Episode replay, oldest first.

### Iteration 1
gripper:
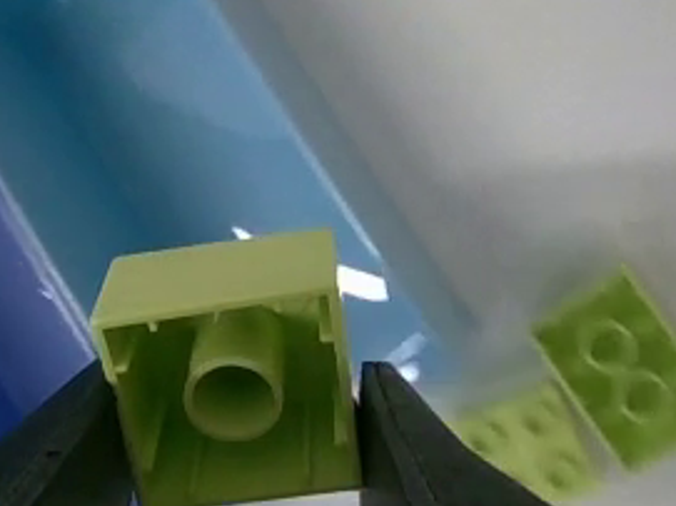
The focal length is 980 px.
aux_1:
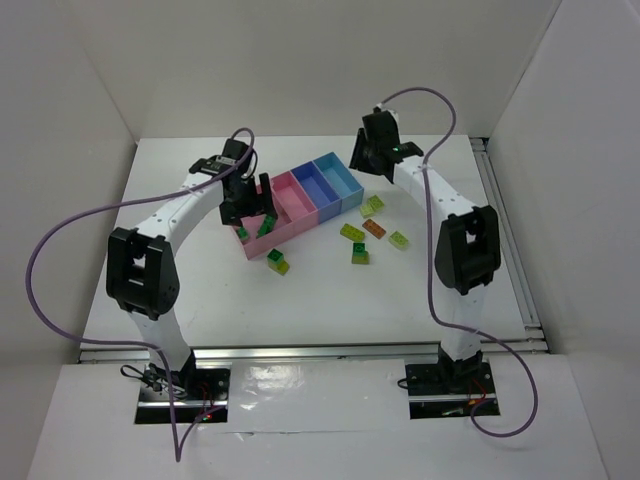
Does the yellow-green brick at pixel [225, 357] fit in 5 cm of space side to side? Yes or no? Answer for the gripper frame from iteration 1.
yes

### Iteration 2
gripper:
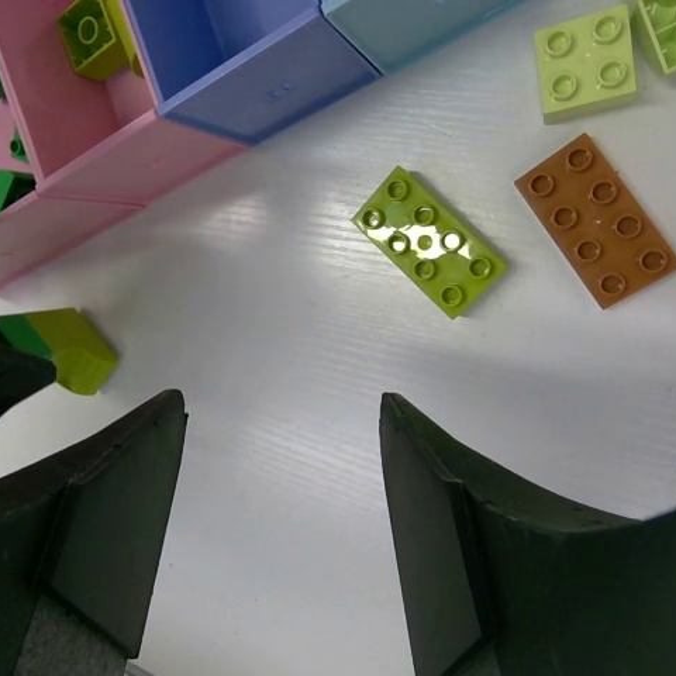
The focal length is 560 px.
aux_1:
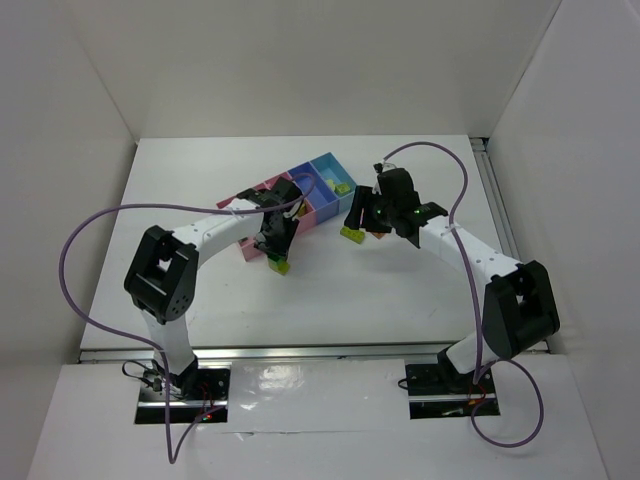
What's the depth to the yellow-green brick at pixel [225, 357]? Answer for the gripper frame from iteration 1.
Seen from the camera, the yellow-green brick at pixel [225, 357] lies at a depth of 12.4 cm.
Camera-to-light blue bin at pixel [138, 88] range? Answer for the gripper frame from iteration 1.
Seen from the camera, the light blue bin at pixel [138, 88] lies at a depth of 31.4 cm.
